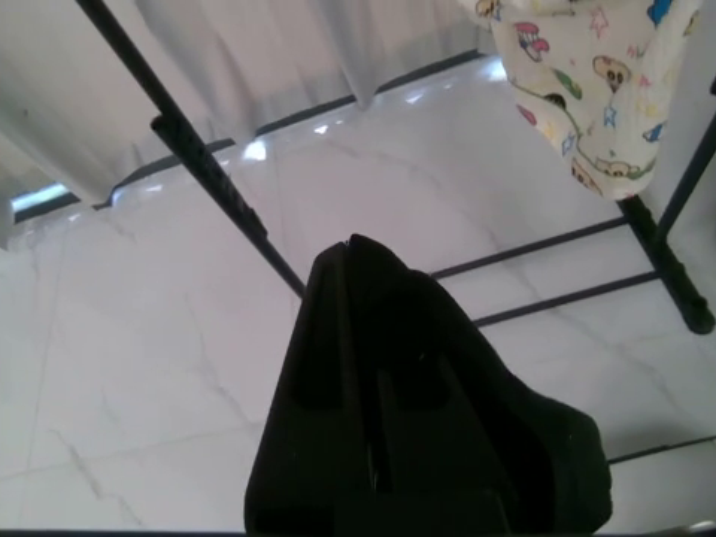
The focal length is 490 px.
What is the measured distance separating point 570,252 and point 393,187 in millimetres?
468

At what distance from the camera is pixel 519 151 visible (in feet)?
4.251

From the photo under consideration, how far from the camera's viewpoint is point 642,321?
1.038 m

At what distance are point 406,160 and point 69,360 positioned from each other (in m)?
1.119

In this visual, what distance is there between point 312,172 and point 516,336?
731 mm

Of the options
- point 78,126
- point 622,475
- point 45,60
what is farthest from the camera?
point 78,126

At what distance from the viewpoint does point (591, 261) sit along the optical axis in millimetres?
1119

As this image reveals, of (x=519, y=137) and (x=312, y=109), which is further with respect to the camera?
(x=312, y=109)

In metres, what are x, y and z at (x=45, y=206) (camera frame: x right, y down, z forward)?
(-1.106, -0.220, 1.603)

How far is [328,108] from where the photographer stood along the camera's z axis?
59.18 inches

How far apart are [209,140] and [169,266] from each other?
1.422 ft

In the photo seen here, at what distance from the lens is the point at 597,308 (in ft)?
3.507

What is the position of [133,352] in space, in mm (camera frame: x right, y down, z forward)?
(-620, 233, 1277)

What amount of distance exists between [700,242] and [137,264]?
1423 mm

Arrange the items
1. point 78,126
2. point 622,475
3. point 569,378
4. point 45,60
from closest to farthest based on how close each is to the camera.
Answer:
point 622,475 < point 569,378 < point 45,60 < point 78,126

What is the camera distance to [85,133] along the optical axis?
141.4 centimetres

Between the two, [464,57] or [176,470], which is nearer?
[176,470]

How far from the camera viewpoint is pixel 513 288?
112.9 cm

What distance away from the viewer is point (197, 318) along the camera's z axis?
1.282m

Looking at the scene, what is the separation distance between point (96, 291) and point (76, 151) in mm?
445

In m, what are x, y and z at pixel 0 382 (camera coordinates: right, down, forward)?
(-1.070, 0.343, 1.337)

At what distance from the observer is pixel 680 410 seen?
950 millimetres

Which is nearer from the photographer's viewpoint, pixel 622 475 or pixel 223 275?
pixel 622 475
